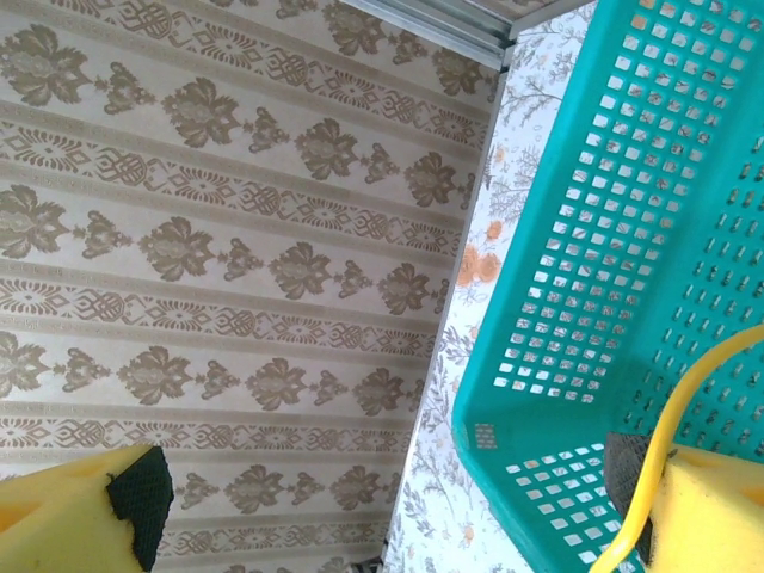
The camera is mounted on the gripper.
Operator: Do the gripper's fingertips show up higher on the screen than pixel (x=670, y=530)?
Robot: Yes.
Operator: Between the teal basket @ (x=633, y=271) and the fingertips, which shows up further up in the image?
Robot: In the image, the teal basket @ (x=633, y=271) appears further up.
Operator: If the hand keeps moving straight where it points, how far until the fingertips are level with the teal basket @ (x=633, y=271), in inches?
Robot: Approximately 8 inches.
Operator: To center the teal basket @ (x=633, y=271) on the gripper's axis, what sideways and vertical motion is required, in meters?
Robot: Go 0.16 meters right and 0.04 meters down.
